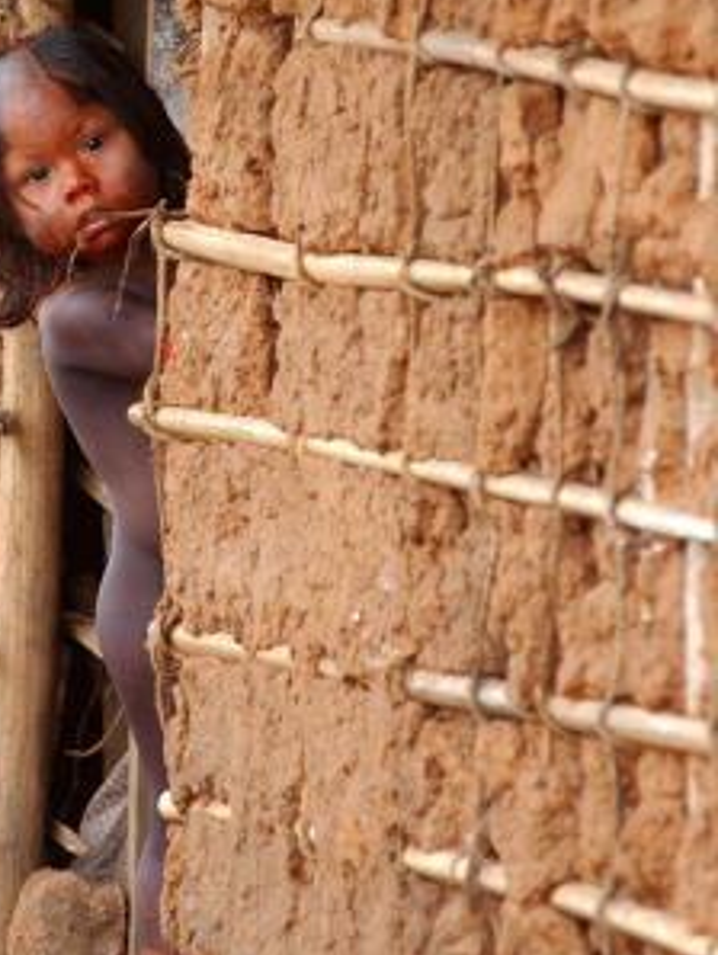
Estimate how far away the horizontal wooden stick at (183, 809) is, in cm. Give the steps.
Edge pixels: (157, 807), (232, 807)
Physical size ≈ 9.6 cm
Size in the image = 232 - 157 = 75 px
Focal length ≈ 7990 px
Distance = focal length * physical size / size in the image = 7990 * 9.6 / 75 = 1022.7 cm
